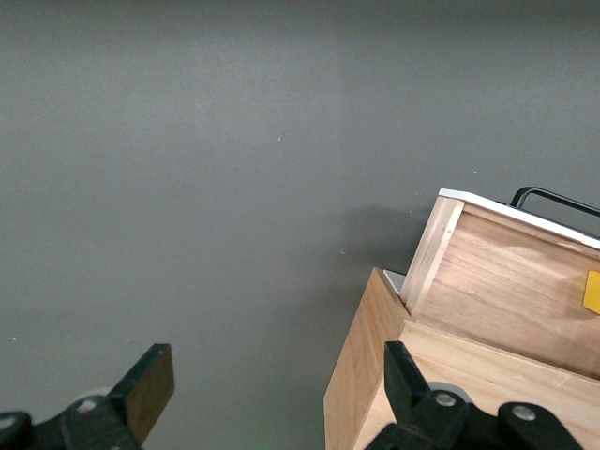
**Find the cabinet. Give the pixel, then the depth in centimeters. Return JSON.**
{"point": [361, 384], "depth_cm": 46.7}

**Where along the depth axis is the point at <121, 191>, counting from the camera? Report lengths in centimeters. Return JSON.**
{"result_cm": 58.0}

